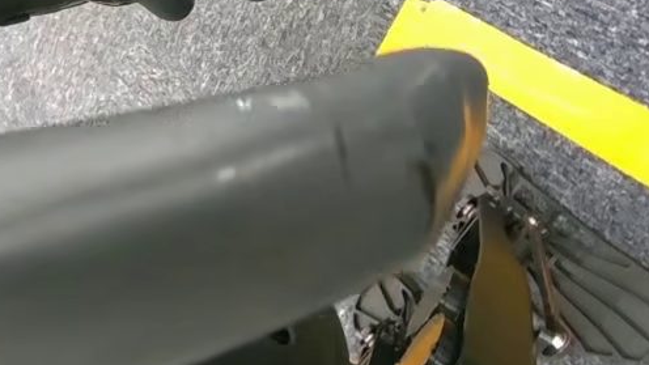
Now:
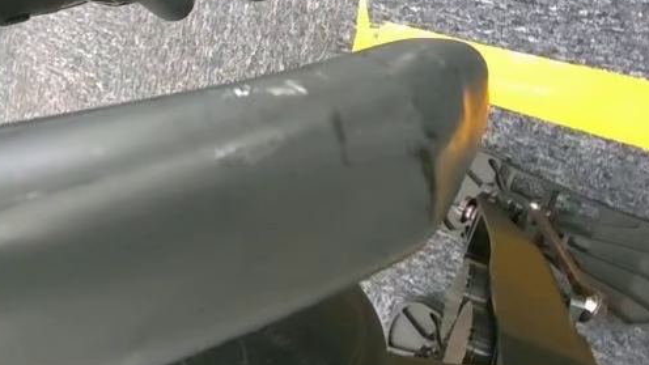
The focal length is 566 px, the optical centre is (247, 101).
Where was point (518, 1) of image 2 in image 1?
[579, 13]
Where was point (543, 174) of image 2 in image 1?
[550, 191]
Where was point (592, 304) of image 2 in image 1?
[559, 341]
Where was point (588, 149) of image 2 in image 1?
[603, 179]
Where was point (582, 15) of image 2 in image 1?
[641, 44]
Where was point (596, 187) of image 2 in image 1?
[598, 217]
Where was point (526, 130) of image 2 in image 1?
[547, 143]
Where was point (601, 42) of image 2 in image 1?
out of view
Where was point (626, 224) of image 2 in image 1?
[616, 260]
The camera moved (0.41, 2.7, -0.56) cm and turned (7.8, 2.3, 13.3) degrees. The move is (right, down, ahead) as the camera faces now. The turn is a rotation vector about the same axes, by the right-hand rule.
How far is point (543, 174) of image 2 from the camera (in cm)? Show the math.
Same point in image 1: (550, 191)
Lens distortion: small
Without the rotation = (550, 191) rotated by (-7.8, -2.3, -13.3) degrees = (549, 198)
Parallax in y = 198 - 174 = 24 px
Pixels from centre = 198 - 101 = 97 px
Depth = (focal length · move down - pixels from centre · move ahead) / parallax = (566 · 2.7 - 97 · (-0.56)) / 24 = (1528.2 - (-54.32)) / 24 = 1582.52 / 24 = 65.9 cm
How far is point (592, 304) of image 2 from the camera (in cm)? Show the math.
Same point in image 1: (559, 341)
Lens distortion: small
Without the rotation = (559, 341) rotated by (-7.8, -2.3, -13.3) degrees = (605, 349)
Parallax in y = 349 - 304 = 45 px
Pixels from centre = 349 - 101 = 248 px
Depth = (focal length · move down - pixels from centre · move ahead) / parallax = (566 · 2.7 - 248 · (-0.56)) / 45 = (1528.2 - (-138.88)) / 45 = 1667.08 / 45 = 37.0 cm
